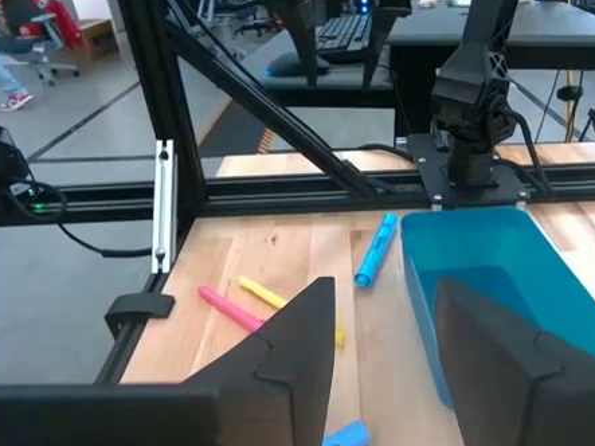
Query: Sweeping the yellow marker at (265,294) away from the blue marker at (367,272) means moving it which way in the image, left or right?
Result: left
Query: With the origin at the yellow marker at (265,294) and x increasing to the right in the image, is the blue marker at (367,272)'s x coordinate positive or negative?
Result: positive
